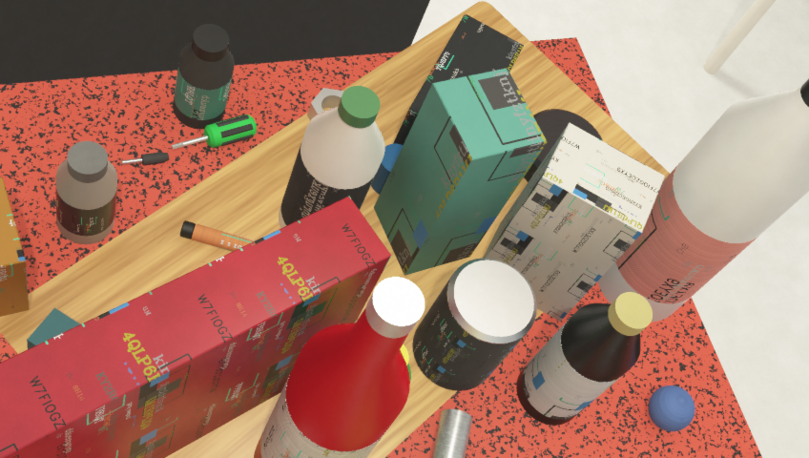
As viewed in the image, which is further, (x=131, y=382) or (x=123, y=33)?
(x=123, y=33)

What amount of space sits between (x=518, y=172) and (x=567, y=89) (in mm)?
291

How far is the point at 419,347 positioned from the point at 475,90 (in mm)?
223

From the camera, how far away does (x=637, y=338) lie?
0.831 metres

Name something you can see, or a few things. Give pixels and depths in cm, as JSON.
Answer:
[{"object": "bottle", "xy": [583, 359], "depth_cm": 83.7}]

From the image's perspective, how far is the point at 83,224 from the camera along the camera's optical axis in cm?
87.7

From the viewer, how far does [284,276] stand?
0.718 meters

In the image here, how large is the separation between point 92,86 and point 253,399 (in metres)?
0.334

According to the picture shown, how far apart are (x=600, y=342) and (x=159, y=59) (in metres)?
0.861

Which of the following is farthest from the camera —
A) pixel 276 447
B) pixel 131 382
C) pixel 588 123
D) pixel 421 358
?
pixel 588 123

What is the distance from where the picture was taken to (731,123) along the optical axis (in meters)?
0.829

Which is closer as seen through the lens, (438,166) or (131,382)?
(131,382)

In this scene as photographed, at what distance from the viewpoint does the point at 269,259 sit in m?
0.722

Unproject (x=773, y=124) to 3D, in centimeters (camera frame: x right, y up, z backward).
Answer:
(27.0, 7.6, -80.1)

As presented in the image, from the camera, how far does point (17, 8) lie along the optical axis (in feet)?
4.278

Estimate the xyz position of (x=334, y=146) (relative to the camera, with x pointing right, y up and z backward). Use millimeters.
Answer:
(-54, 63, -840)

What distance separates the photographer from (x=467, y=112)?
83.0 centimetres

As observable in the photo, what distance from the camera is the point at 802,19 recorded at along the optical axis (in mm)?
2263
